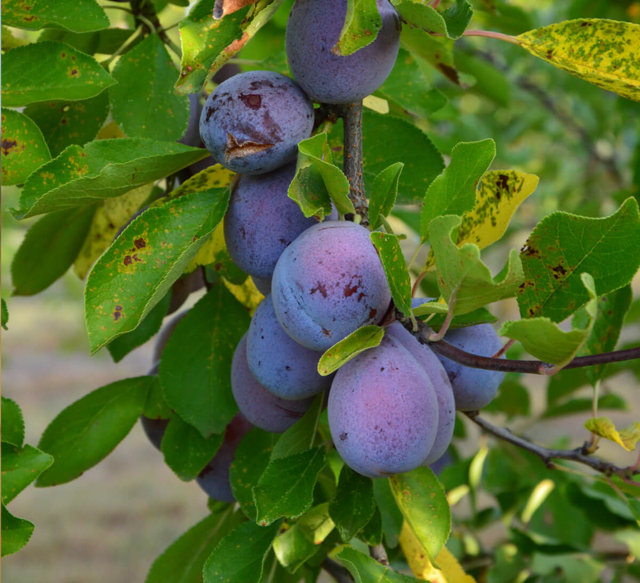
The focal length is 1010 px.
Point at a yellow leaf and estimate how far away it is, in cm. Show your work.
Pixel: (492, 207)
Opposite edges: (426, 268), (524, 172)
Apparent size = sqrt((524 - 426)**2 + (268 - 172)**2) = 137 px
Actual size ~ 4.8 cm
Depth = focal length * actual size / apparent size = 1010 * 4.8 / 137 = 35.4 cm
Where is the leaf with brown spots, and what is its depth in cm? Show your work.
Pixel: (148, 262)
Opposite edges: (88, 333), (213, 189)
Apparent size = sqrt((213 - 88)**2 + (333 - 189)**2) = 191 px
Actual size ~ 6.6 cm
Depth = focal length * actual size / apparent size = 1010 * 6.6 / 191 = 34.9 cm
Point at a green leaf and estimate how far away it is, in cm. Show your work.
Pixel: (102, 172)
Opposite edges: (21, 195), (205, 151)
Apparent size = sqrt((205 - 21)**2 + (195 - 151)**2) = 189 px
Actual size ~ 6.7 cm
Depth = focal length * actual size / apparent size = 1010 * 6.7 / 189 = 35.8 cm
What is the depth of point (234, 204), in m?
0.37
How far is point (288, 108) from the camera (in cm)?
34.7
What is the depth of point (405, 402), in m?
0.33
